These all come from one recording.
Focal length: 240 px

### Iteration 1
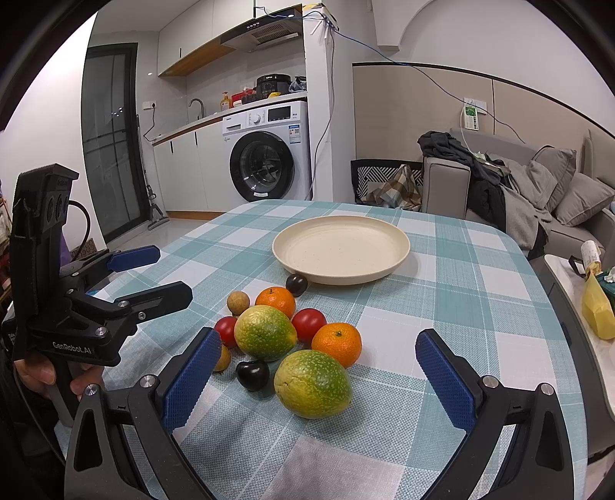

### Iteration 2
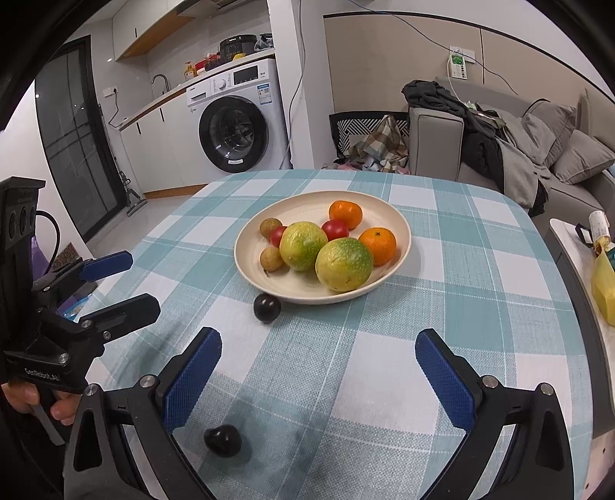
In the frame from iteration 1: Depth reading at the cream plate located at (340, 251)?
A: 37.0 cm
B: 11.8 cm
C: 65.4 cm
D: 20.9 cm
A
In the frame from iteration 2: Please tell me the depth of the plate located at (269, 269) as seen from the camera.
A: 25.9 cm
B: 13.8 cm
A
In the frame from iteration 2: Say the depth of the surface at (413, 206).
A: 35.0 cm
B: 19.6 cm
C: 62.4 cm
A
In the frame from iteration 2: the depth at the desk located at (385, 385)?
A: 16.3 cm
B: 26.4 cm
A
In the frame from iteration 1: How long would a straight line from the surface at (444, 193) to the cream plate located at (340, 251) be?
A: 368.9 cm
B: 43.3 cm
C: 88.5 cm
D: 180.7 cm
C
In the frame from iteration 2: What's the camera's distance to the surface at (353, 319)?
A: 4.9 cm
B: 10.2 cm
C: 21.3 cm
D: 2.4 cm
C
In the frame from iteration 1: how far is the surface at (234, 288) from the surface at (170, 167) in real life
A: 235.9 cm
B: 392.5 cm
A
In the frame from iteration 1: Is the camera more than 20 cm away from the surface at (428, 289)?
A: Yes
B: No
A
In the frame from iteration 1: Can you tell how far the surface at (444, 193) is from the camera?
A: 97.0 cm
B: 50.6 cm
A
